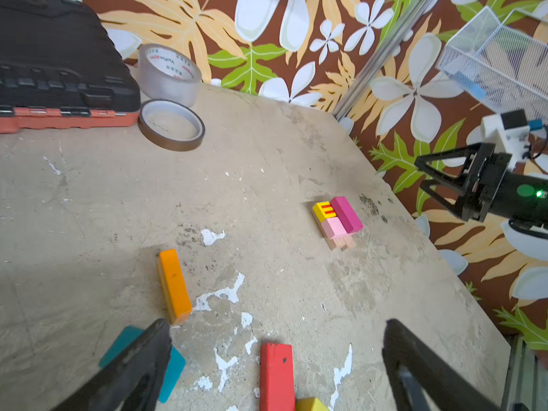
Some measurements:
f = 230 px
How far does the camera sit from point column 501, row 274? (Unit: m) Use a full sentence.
The z-distance from the camera to point column 501, row 274 is 0.537 m.

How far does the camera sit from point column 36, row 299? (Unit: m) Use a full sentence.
The z-distance from the camera to point column 36, row 299 is 0.180 m.

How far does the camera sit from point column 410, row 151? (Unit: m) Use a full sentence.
The z-distance from the camera to point column 410, row 151 is 0.662 m.

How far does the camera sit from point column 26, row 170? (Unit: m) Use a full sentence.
The z-distance from the camera to point column 26, row 170 is 0.227 m.

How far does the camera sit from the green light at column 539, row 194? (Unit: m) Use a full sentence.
The z-distance from the camera to the green light at column 539, row 194 is 0.275 m.

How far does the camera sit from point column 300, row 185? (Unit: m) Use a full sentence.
The z-distance from the camera to point column 300, row 185 is 0.438 m.

